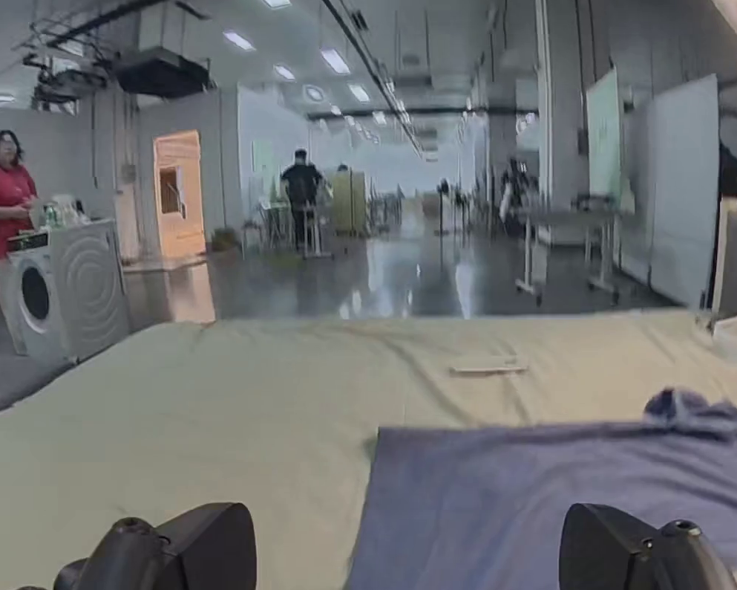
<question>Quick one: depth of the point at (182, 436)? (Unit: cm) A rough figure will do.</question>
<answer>About 64 cm.</answer>
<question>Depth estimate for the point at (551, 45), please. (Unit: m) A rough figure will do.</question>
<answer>Somewhere near 5.20 m.</answer>
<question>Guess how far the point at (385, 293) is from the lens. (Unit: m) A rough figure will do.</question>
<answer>It's 3.88 m away.</answer>
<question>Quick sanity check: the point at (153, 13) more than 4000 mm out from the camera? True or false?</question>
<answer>true</answer>
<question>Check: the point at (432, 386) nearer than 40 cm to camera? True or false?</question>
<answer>false</answer>
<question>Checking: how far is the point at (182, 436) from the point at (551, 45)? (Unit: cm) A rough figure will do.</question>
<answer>approx 674 cm</answer>
